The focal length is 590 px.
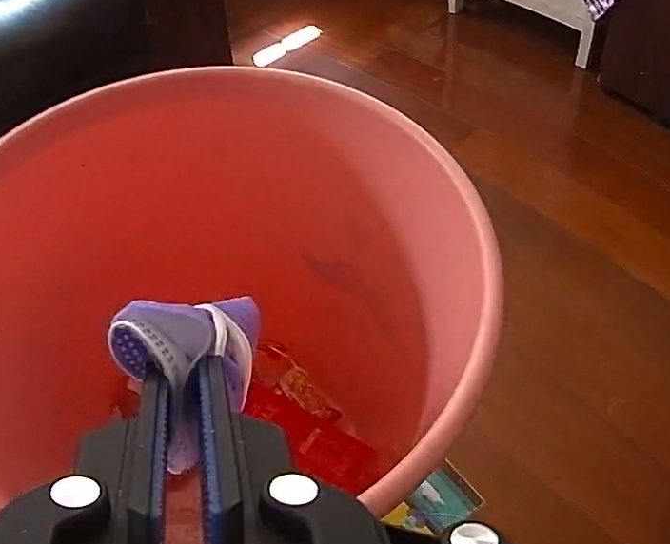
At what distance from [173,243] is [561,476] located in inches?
22.03

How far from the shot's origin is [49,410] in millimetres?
263

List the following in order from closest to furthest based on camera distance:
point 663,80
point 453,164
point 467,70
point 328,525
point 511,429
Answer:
point 328,525 < point 453,164 < point 511,429 < point 663,80 < point 467,70

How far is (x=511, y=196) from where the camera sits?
932mm

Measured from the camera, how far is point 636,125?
41.74 inches

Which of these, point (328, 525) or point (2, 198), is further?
point (2, 198)

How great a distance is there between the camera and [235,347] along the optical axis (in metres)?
0.133

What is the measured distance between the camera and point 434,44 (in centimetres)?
124.8

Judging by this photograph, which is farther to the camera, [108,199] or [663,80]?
[663,80]

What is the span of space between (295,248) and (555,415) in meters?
0.515

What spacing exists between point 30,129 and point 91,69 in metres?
0.702

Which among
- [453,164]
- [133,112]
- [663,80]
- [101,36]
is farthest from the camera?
[663,80]

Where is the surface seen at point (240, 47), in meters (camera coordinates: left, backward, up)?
(0.200, -1.249, 0.510)

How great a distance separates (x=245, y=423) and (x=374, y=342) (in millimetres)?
224

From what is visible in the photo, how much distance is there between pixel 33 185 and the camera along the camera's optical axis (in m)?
0.242

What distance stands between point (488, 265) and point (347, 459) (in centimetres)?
19.4

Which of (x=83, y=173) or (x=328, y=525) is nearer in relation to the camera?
(x=328, y=525)

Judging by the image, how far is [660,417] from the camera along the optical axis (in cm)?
68.0

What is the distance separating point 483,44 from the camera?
1.250 metres

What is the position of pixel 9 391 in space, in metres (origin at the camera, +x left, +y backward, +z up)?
(0.143, -0.230, -0.057)

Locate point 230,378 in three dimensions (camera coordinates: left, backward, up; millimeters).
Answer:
(22, -127, -24)

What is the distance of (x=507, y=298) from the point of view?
0.805 metres

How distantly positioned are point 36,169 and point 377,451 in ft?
0.820
